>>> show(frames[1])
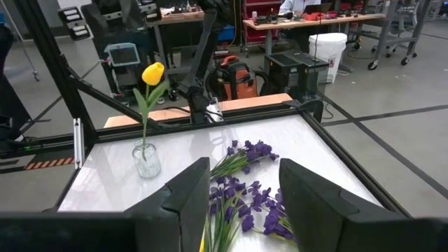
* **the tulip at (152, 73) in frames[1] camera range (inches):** 16.0
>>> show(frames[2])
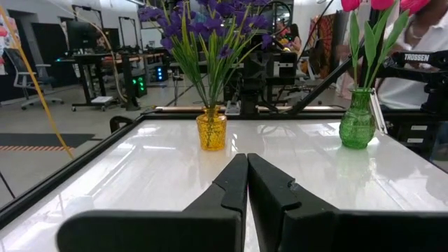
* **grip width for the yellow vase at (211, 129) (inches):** 2.6
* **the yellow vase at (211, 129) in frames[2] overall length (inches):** 4.0
